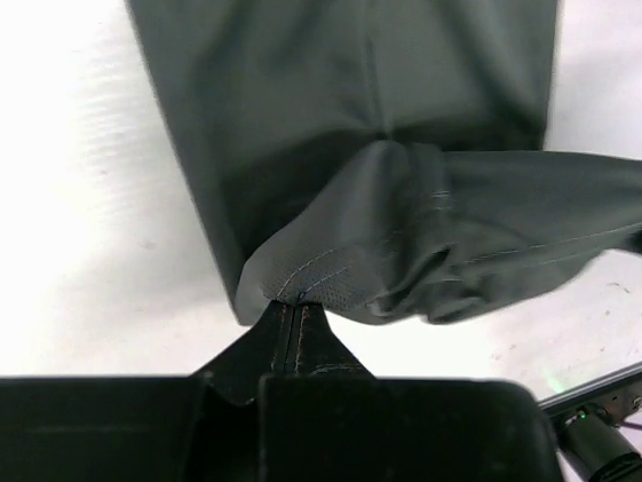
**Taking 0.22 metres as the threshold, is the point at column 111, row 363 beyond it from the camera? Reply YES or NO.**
YES

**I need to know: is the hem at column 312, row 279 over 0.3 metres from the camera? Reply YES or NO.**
NO

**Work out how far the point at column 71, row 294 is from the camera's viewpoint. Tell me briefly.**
Maybe 0.240 metres.

